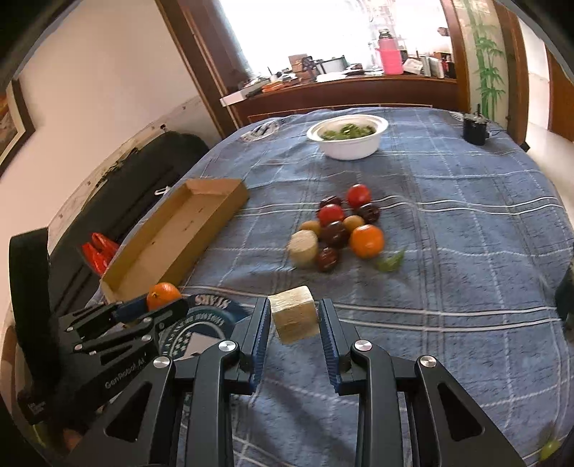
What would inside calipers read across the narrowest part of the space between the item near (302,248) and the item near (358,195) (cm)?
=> around 7 centimeters
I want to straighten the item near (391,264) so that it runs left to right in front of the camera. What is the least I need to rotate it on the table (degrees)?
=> around 12 deg
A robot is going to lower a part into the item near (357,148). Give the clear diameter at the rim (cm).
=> around 13 centimeters
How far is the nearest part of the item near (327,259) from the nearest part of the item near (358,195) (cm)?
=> around 7 centimeters
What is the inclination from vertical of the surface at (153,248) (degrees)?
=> around 89 deg
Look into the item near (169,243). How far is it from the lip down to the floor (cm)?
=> around 3 centimeters
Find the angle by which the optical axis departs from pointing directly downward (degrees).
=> around 49 deg
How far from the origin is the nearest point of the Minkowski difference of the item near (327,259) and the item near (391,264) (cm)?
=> around 4 centimeters
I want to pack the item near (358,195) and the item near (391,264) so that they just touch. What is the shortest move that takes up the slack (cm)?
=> around 8 centimeters
